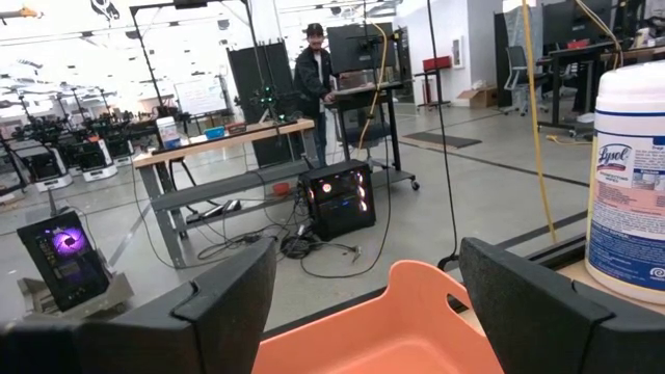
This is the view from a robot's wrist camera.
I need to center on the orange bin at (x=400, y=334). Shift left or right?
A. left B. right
B.
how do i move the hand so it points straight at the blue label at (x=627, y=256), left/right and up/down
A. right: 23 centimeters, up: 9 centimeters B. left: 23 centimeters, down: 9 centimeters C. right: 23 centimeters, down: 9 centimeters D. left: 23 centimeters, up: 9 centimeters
C.
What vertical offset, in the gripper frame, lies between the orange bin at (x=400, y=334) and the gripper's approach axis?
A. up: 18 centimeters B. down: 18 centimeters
B.
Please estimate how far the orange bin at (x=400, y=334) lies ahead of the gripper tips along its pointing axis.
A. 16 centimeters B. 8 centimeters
A.
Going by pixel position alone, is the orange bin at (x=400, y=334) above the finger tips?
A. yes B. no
B.
